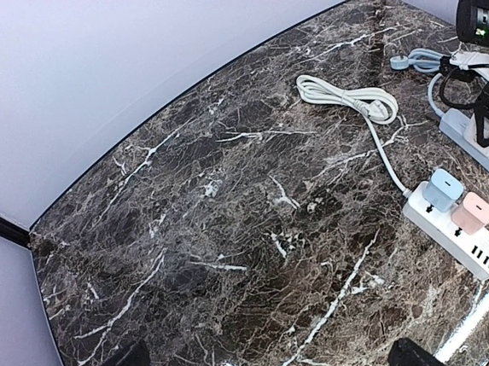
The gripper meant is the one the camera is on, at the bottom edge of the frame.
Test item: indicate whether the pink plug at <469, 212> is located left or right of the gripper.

Right.

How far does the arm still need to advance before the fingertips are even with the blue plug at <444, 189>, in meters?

About 0.222 m.

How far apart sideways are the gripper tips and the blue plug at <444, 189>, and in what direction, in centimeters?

Right: 20.6 cm.

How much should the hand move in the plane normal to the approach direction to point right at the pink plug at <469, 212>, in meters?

Right: 0.233 m, down: 0.035 m.

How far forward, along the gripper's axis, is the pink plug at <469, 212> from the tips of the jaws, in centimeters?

About 19.5 cm.

